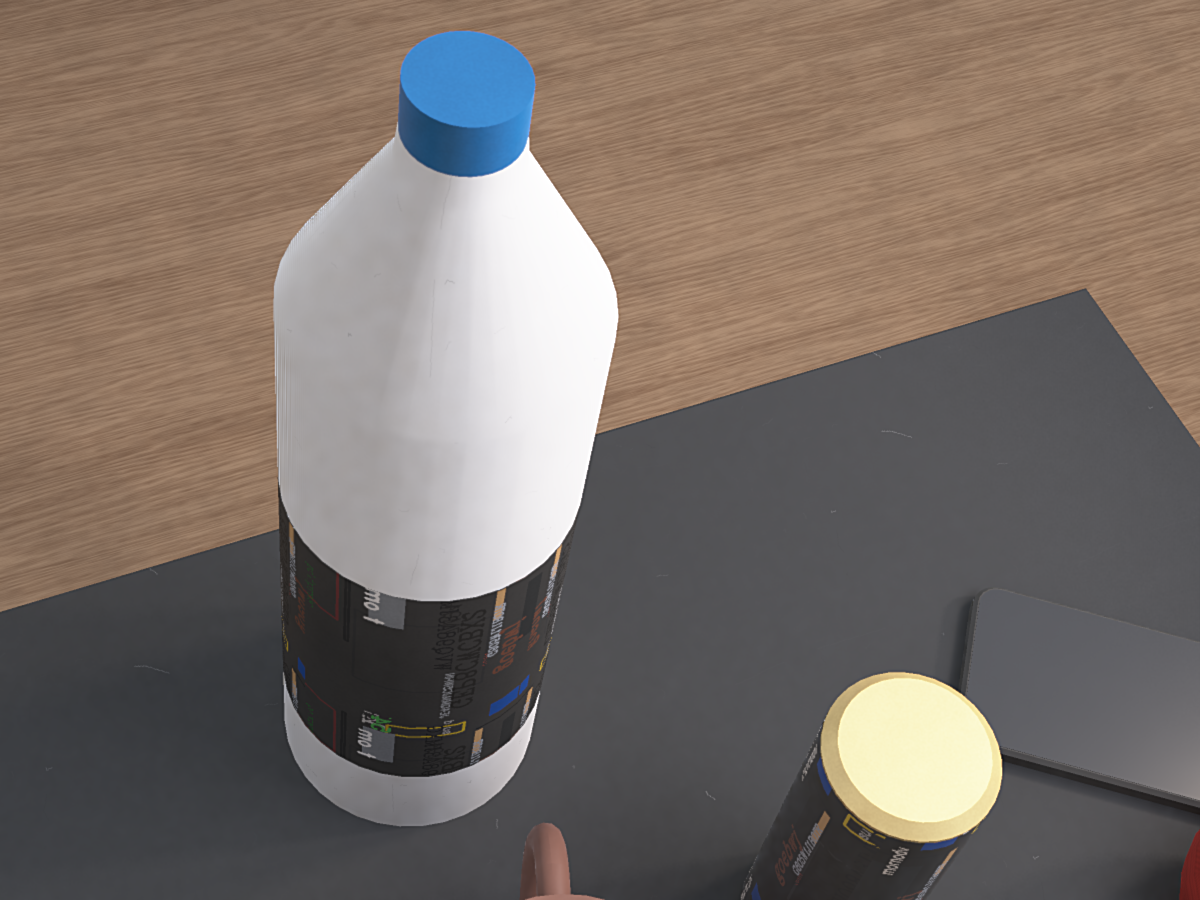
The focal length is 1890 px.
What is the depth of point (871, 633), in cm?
71.5
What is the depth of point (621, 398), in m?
1.89
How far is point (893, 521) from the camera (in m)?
0.74
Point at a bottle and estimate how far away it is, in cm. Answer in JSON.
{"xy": [433, 443], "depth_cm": 45.9}
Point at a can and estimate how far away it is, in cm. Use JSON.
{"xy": [881, 796], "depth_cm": 52.8}
